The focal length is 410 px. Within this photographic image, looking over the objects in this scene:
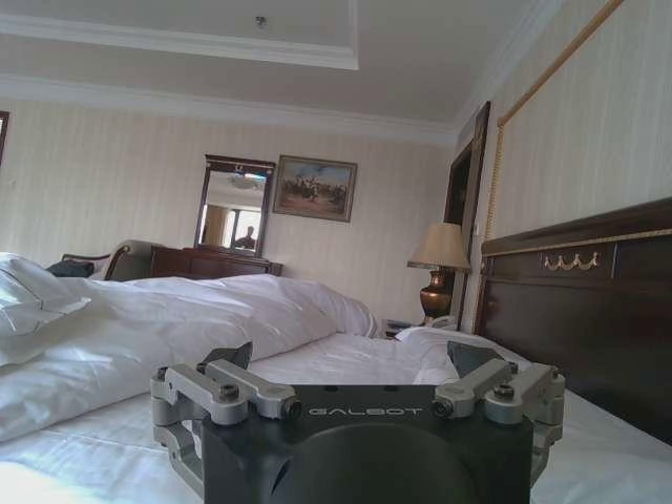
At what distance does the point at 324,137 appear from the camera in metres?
4.194

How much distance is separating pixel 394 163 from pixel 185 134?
220.3cm

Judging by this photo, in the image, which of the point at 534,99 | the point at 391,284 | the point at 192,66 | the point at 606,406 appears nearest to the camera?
the point at 606,406

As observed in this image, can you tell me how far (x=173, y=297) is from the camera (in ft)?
4.124

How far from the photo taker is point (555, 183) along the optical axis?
1654 millimetres

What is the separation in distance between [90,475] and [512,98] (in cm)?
263.1

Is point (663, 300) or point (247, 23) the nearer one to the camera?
point (663, 300)

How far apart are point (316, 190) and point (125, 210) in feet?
6.704

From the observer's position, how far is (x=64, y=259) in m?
3.935

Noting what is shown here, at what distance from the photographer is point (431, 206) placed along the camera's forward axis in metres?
4.091

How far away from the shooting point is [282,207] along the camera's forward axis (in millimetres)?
4194

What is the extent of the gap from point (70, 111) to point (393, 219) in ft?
11.988

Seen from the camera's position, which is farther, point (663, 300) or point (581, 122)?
point (581, 122)

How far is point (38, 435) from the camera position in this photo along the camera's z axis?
66.4 cm

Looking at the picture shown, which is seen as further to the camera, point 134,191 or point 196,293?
point 134,191

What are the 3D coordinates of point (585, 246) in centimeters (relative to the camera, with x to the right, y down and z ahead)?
(79.4, -2.7, 127.3)

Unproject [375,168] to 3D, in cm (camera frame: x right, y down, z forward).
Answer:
(44.6, -87.0, 414.6)

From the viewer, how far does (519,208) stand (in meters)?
2.044

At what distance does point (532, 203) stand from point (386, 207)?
7.496ft

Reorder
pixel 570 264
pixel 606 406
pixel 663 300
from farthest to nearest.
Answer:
pixel 570 264 → pixel 606 406 → pixel 663 300

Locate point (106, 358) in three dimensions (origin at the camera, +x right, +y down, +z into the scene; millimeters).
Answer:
(-459, 212, 834)

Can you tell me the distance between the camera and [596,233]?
120.6 centimetres

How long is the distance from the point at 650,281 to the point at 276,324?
1.110 m
